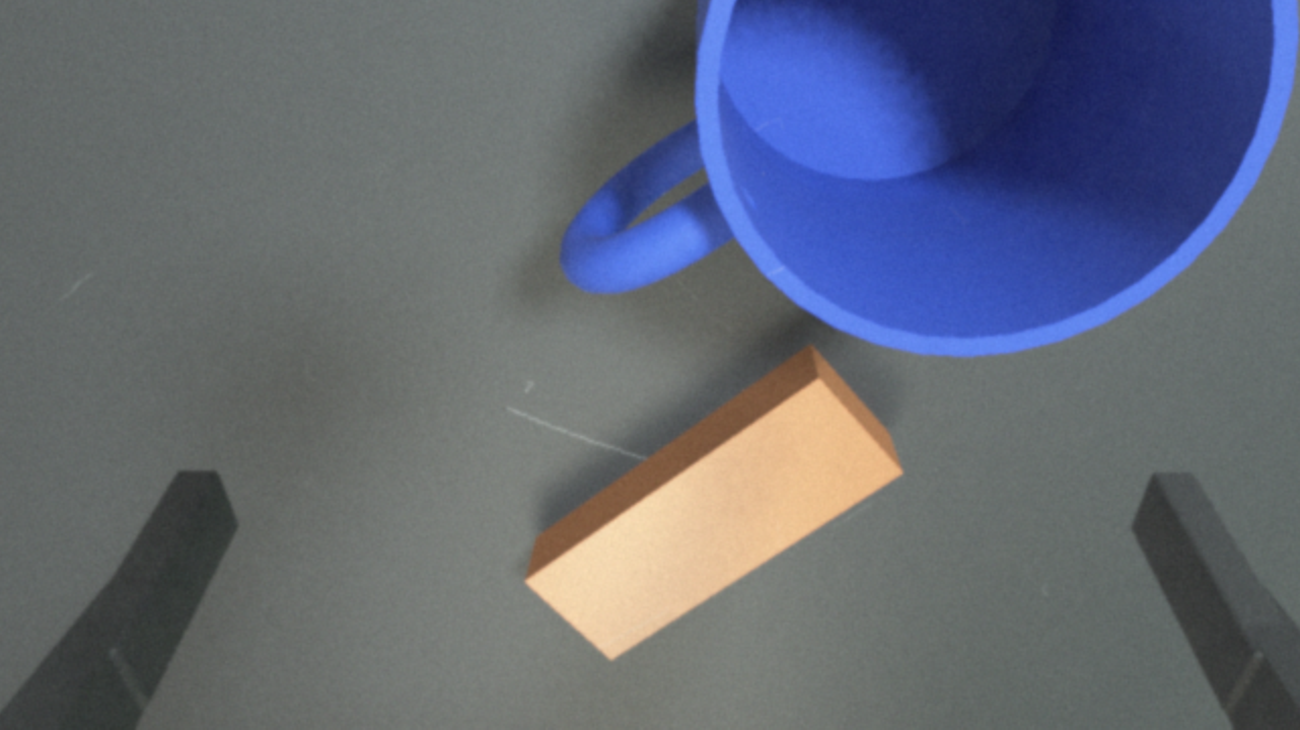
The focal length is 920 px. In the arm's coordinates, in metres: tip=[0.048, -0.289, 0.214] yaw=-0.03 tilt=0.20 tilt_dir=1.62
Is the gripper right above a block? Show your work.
Block: at (712, 503)
Where the gripper would land: (691, 174)
Gap right in the picture ≈ 0.006 m
Gap up in the picture ≈ -0.082 m
Picture right, in the arm's axes = (cos(yaw), sin(yaw)) = (cos(-0.03), sin(-0.03)) = (1.000, -0.030)
Picture up, in the arm's axes = (-sin(yaw), cos(yaw)) = (0.030, 1.000)
Move = gap right · picture right + gap up · picture up = 0.006 · (1.000, -0.030) + (-0.082) · (0.030, 1.000) = (0.004, -0.082) m
Target = tip + move = (0.048, -0.289) + (0.004, -0.082) = (0.052, -0.371) m
Distance to move = √(0.004² + (-0.082)²) = 0.082 m
Lined up (within 0.02 m)? 0.082 ≥ 0.02, so no
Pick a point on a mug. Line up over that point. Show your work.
Mug: at (972, 67)
Where the gripper would land: (691, 174)
Gap right in the picture ≈ 0.063 m
Gap up in the picture ≈ 0.027 m
Picture right, in the arm's axes = (cos(yaw), sin(yaw)) = (cos(-0.03), sin(-0.03)) = (1.000, -0.030)
Picture up, in the arm's axes = (-sin(yaw), cos(yaw)) = (0.030, 1.000)
Move = gap right · picture right + gap up · picture up = 0.063 · (1.000, -0.030) + 0.027 · (0.030, 1.000) = (0.064, 0.025) m
Target = tip + move = (0.048, -0.289) + (0.064, 0.025) = (0.112, -0.264) m
Distance to move = √(0.064² + 0.025²) = 0.069 m
Lined up already (within 0.02 m)? 0.069 ≥ 0.02, so no
